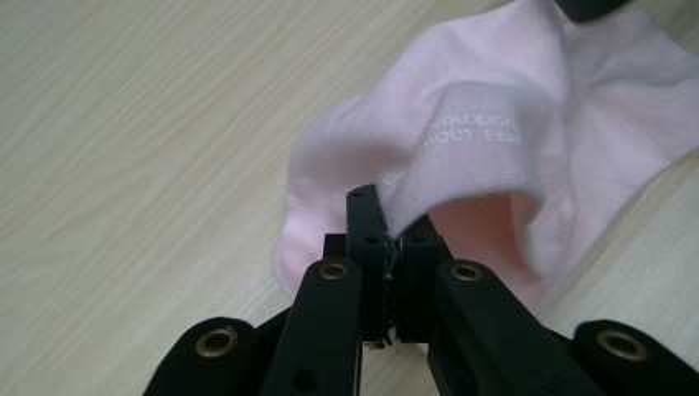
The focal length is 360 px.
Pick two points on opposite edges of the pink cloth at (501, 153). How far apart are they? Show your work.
Actual size ≈ 14.6 cm
Opposite edges: (300, 141), (668, 163)
Apparent size = √((668 − 300)² + (163 − 141)²) = 369 px
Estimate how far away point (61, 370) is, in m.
0.17
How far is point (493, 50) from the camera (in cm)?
9.9
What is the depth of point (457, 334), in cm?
6.4
